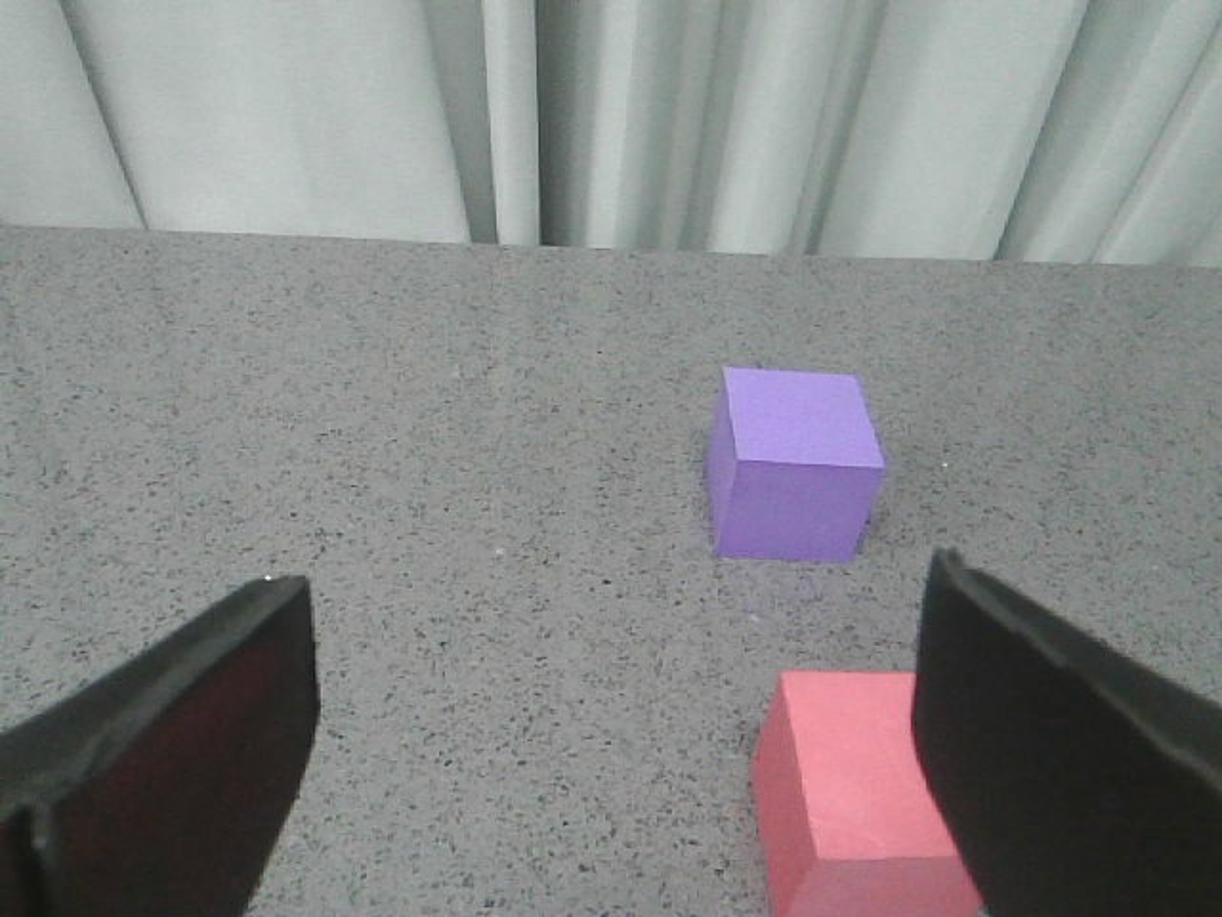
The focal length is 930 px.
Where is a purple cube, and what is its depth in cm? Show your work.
Location: (795, 467)
Edge pixels: (789, 558), (801, 373)
Span in the image = √((801 - 789)² + (558 - 373)²) = 185 px
Real span ≈ 8.2 cm
Depth = focal length × real span / span in the image = 930 × 8.2 / 185 = 41.2 cm
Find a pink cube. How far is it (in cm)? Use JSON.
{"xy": [860, 845], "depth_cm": 26.1}
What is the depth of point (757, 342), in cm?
53.8
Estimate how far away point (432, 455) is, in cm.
44.9
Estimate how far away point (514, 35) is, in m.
0.528
